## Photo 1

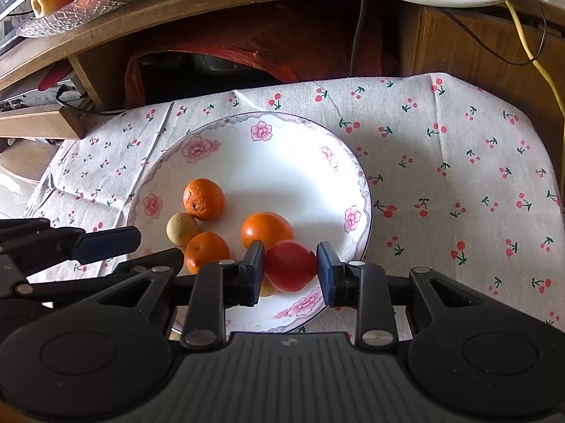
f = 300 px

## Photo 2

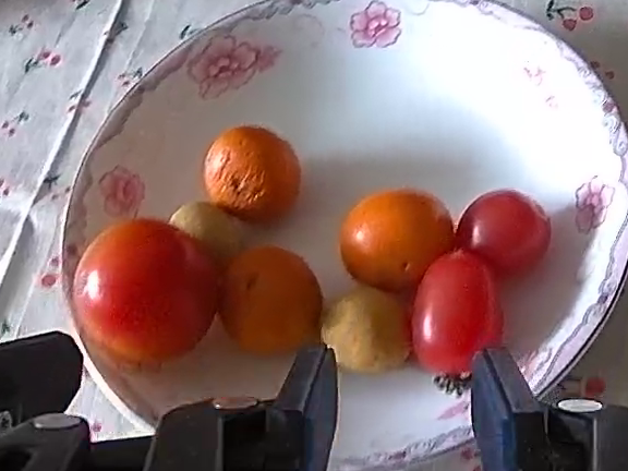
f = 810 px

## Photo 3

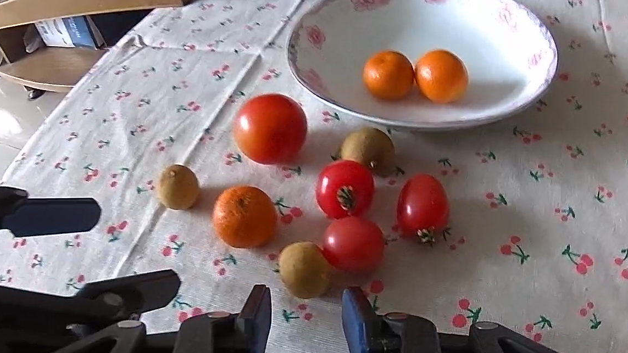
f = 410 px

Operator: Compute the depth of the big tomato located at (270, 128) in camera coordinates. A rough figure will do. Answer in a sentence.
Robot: The big tomato located at (270, 128) appears at a camera distance of 222 millimeters.
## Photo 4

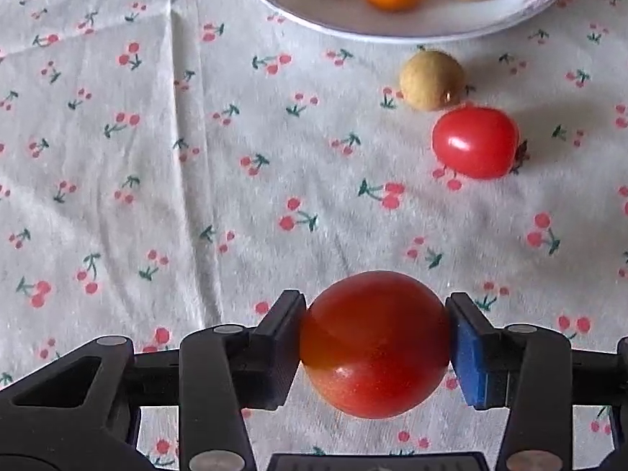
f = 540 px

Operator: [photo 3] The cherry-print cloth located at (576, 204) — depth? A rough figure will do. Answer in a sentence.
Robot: The range from the camera to the cherry-print cloth located at (576, 204) is 191 millimeters.
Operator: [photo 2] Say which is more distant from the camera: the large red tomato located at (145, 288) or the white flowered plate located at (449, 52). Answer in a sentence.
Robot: Comparing how far the large red tomato located at (145, 288) and the white flowered plate located at (449, 52) are from the camera, the farther is the white flowered plate.
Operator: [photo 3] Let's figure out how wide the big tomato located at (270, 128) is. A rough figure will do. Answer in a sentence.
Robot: The big tomato located at (270, 128) is roughly 43 millimeters across.
